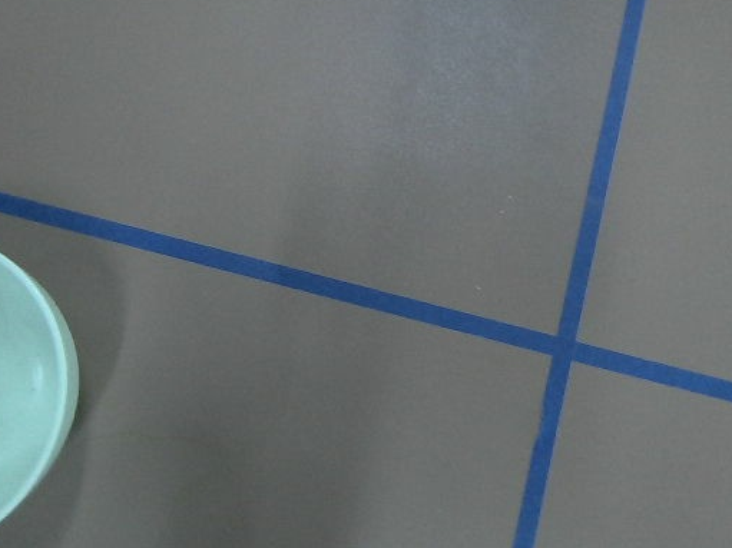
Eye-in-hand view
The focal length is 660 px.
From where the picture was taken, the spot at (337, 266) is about 34cm away.
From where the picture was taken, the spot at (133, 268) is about 34cm away.
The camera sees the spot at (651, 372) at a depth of 33cm.
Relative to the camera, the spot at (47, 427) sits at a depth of 32cm.
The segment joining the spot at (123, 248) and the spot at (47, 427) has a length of 9cm.
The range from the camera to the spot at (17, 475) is 31cm.
